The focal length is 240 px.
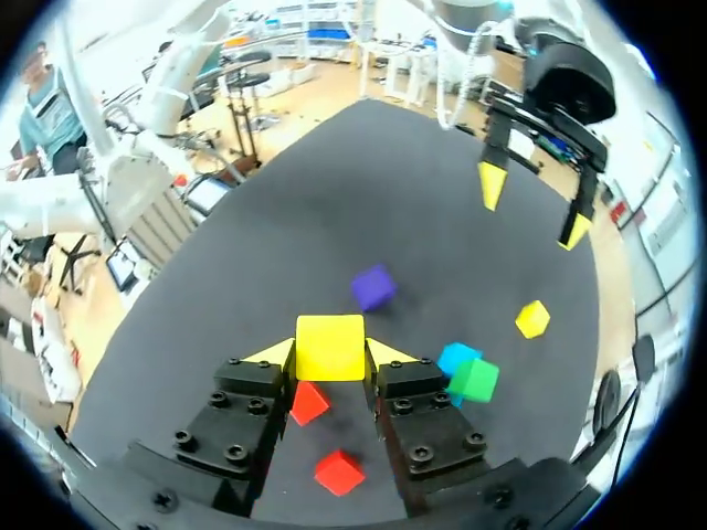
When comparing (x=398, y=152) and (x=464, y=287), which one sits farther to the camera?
(x=398, y=152)

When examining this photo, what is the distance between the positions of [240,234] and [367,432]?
0.846 feet

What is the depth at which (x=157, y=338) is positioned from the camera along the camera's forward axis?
7.64 inches

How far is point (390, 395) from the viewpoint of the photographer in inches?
2.46

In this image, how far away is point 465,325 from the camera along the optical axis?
0.722 feet

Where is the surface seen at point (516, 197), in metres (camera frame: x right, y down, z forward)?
(0.334, -0.113, 0.334)

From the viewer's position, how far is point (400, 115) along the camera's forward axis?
44.7 cm

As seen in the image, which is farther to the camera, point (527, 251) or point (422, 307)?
point (527, 251)

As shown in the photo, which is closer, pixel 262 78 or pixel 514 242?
pixel 514 242

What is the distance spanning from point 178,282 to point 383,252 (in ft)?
0.813

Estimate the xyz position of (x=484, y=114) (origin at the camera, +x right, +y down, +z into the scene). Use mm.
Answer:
(2039, -2004, 2335)

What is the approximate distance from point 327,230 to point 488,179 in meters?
0.185

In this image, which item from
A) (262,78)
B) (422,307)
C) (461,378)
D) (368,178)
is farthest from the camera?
(262,78)

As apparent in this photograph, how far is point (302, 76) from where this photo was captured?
7.575 feet

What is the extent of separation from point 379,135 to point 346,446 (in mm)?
468

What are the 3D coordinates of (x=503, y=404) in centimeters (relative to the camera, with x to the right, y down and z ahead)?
(18.1, 16.3, 17.0)

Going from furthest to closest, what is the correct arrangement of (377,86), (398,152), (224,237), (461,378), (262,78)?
1. (377,86)
2. (262,78)
3. (398,152)
4. (224,237)
5. (461,378)

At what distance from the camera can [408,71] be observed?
8.887 feet

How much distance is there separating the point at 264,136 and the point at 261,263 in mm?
1820

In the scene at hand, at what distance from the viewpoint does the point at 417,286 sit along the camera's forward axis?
0.243 m

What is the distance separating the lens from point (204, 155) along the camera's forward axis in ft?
5.200

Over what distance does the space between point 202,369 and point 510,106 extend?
14.56 inches

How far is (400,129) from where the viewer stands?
16.11 inches
